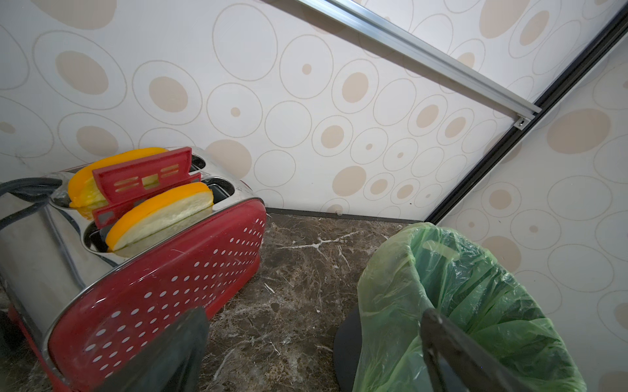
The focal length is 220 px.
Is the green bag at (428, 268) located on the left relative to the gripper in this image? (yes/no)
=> no
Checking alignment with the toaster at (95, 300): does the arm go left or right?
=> left
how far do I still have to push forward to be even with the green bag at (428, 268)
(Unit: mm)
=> 203 millimetres
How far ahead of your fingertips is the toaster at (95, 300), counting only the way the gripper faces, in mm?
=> 56 millimetres
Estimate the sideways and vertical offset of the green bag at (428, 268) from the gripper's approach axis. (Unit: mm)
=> right 189 millimetres / down 170 millimetres
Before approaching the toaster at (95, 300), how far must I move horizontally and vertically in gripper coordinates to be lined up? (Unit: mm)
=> left 170 millimetres / down 58 millimetres
